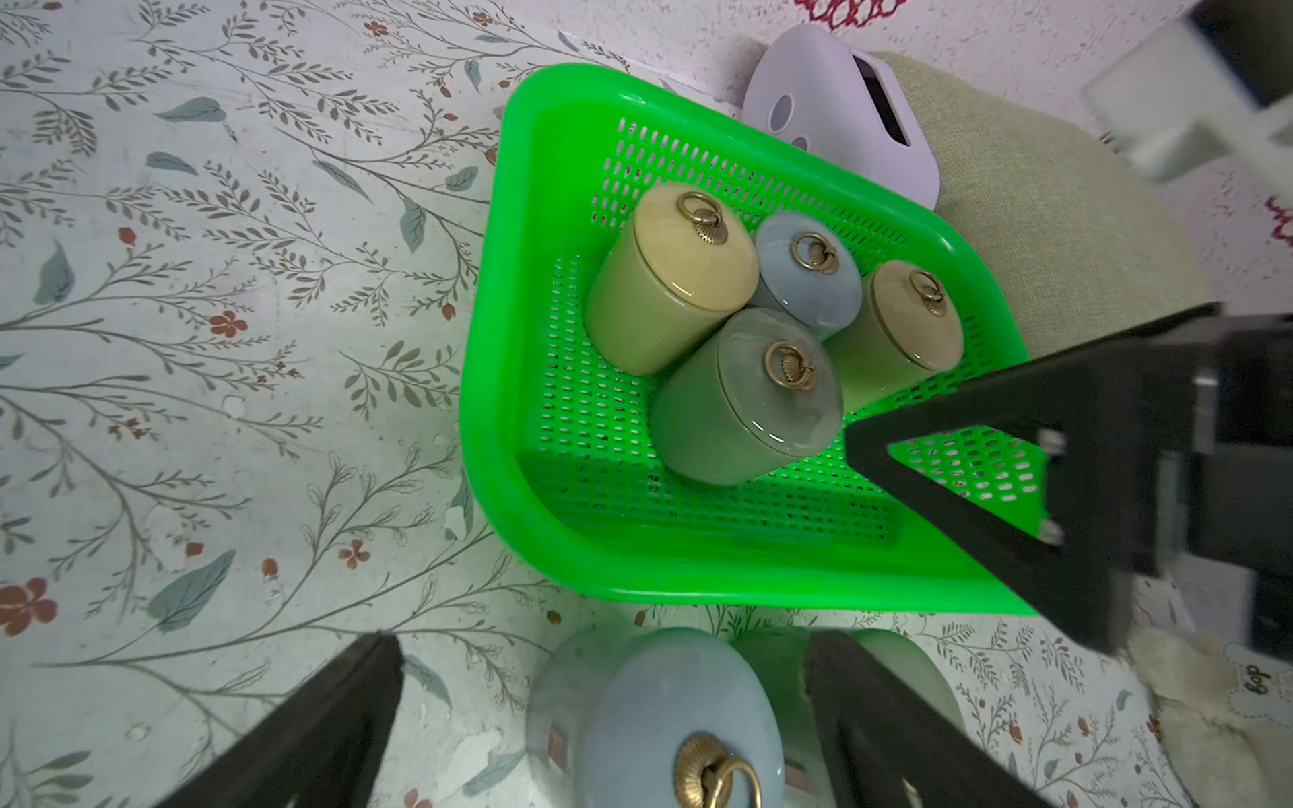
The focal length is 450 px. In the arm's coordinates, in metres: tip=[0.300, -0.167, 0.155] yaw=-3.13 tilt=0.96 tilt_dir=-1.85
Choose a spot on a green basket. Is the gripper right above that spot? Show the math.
Green basket: pixel (805, 540)
Spot straight below the gripper: (500, 637)
Offset right in the picture ≈ 0.197 m
Offset up in the picture ≈ 0.053 m
Picture right, in the arm's axes = (cos(yaw), sin(yaw)) = (cos(-3.13), sin(-3.13)) = (-1.000, -0.012)
Picture up, in the arm's axes = (-sin(yaw), cos(yaw)) = (0.012, -1.000)
Move = offset right × picture right + offset up × picture up = 0.197 × (-1.000, -0.012) + 0.053 × (0.012, -1.000) = (-0.196, -0.055) m
New position = tip + move = (0.300, -0.167) + (-0.196, -0.055) = (0.104, -0.222) m
Distance to move = √((-0.196)² + (-0.055)²) = 0.204 m
Lined up (within 0.02 m)? 0.204 ≥ 0.02, so no
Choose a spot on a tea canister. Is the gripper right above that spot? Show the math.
Tea canister: pixel (675, 279)
Spot straight below the gripper: (500, 637)
Offset right in the picture ≈ 0.057 m
Offset up in the picture ≈ 0.154 m
Picture right, in the arm's axes = (cos(yaw), sin(yaw)) = (cos(-3.13), sin(-3.13)) = (-1.000, -0.012)
Picture up, in the arm's axes = (-sin(yaw), cos(yaw)) = (0.012, -1.000)
Move = offset right × picture right + offset up × picture up = 0.057 × (-1.000, -0.012) + 0.154 × (0.012, -1.000) = (-0.055, -0.155) m
New position = tip + move = (0.300, -0.167) + (-0.055, -0.155) = (0.245, -0.322) m
Distance to move = √((-0.055)² + (-0.155)²) = 0.164 m
Lined up (within 0.02 m)? 0.164 ≥ 0.02, so no
